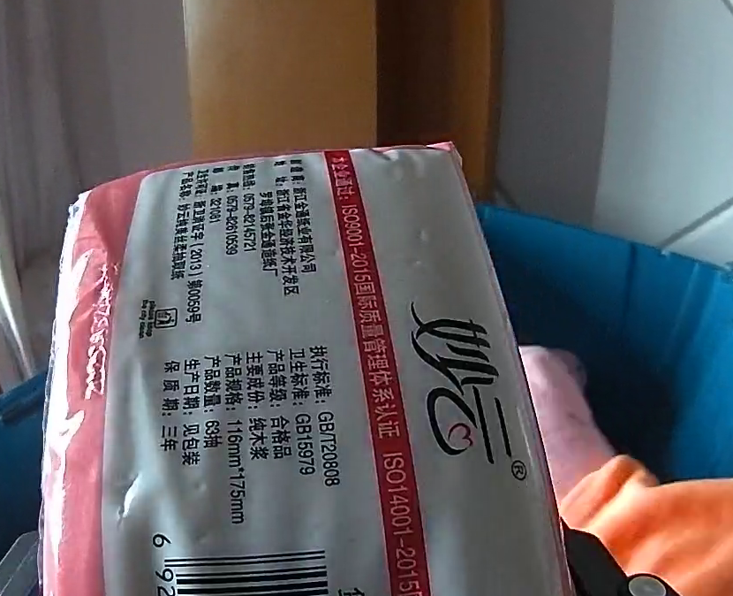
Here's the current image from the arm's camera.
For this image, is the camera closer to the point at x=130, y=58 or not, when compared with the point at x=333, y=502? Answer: no
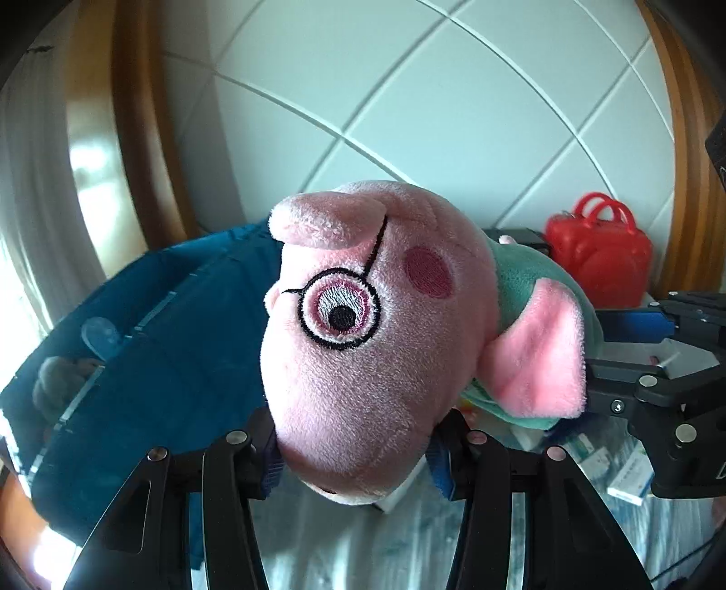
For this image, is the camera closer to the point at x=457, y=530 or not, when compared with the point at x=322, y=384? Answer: no
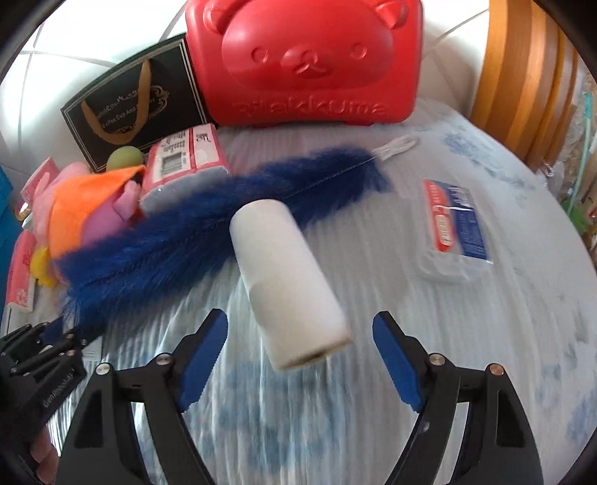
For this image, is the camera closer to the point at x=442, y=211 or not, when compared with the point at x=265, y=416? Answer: no
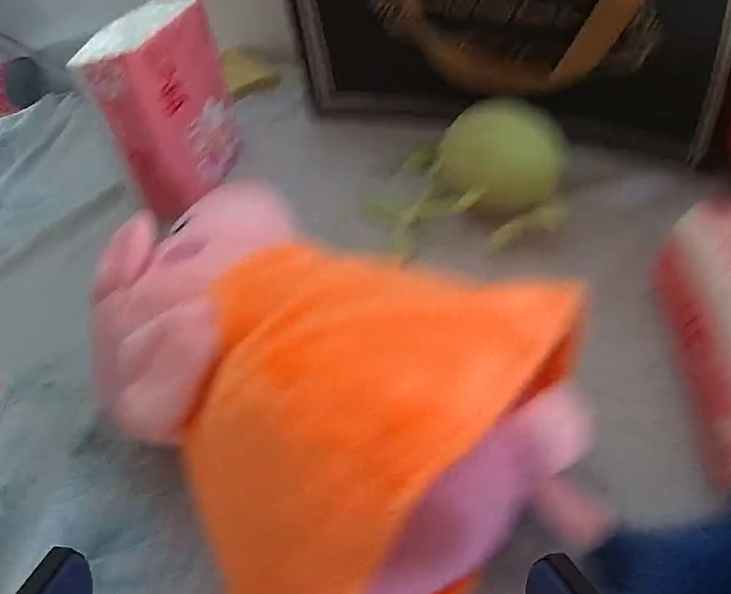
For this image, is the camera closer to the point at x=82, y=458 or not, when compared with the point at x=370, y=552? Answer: no
